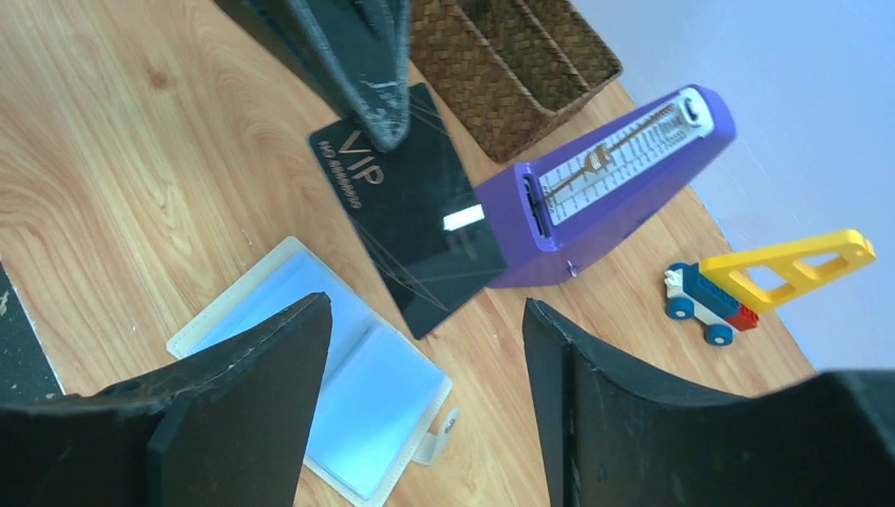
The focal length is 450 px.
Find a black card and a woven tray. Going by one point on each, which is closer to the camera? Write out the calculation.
Black card: pixel (405, 192), depth ≈ 16.3 cm
Woven tray: pixel (538, 58), depth ≈ 46.9 cm
Compare the depths: 16.3 < 46.9
Closer: black card
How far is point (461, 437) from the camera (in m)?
0.32
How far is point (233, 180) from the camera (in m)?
0.31
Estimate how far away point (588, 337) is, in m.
0.10
